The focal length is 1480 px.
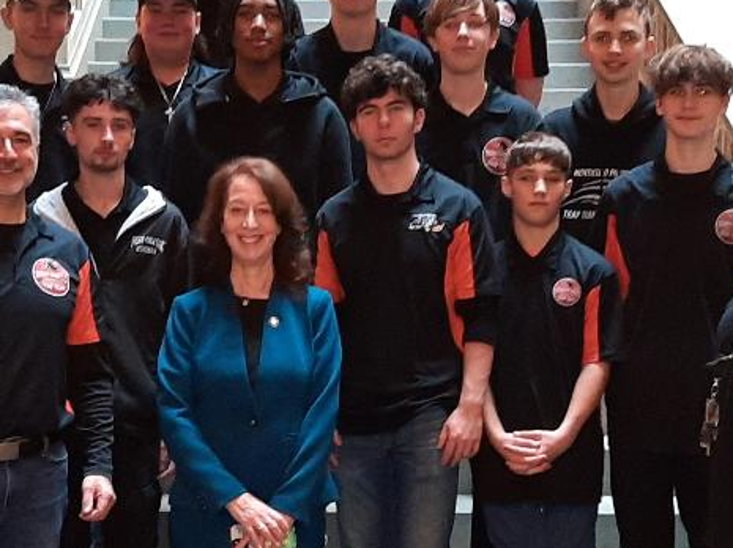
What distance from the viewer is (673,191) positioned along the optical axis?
4.21 meters

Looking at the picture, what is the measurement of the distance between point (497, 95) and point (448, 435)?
128 cm

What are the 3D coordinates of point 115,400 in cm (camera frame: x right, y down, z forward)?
(-71, 36, 419)

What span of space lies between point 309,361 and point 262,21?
3.86 ft

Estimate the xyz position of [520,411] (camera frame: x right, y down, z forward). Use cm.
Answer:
(43, 38, 411)

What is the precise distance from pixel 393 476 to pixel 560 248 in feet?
2.61

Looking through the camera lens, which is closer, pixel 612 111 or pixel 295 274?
pixel 295 274

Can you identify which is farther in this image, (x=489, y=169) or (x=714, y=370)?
(x=489, y=169)

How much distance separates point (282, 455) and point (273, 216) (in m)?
0.61

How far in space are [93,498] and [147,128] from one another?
1.51 meters

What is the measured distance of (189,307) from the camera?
12.5 ft

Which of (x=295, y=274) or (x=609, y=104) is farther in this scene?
(x=609, y=104)

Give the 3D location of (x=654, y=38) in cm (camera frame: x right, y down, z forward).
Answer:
(121, -98, 634)

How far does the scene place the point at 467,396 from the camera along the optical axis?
403 centimetres

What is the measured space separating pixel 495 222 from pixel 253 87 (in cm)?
84

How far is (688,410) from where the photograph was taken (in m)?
4.07

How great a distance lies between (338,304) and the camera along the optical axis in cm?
417

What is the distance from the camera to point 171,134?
182 inches

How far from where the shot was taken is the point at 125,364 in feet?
13.8

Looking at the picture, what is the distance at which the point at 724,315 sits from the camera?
12.8 feet

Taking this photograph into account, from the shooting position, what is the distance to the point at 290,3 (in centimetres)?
465
